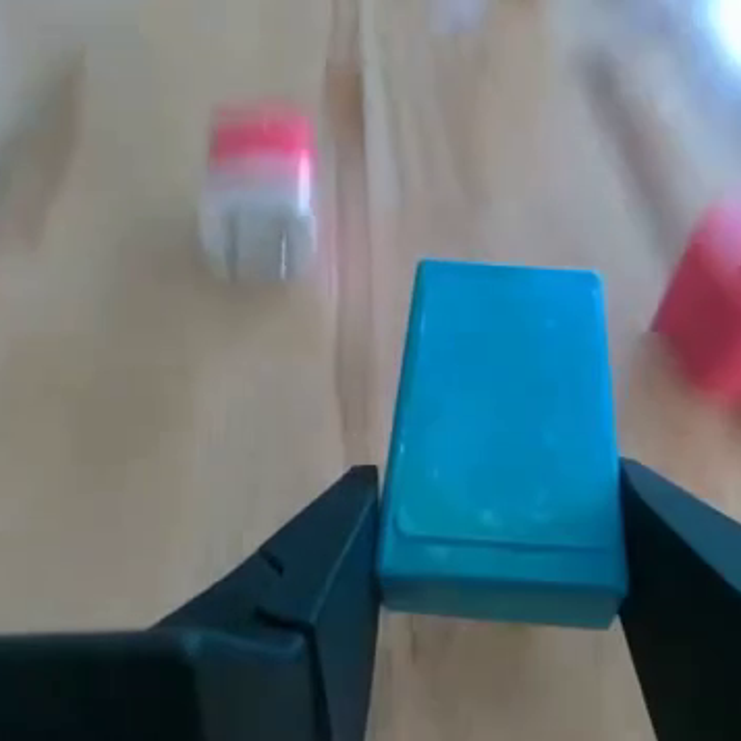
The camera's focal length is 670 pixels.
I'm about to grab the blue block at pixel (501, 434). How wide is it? About 1.3 inches.
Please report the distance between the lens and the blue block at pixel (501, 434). About 3.8 inches.
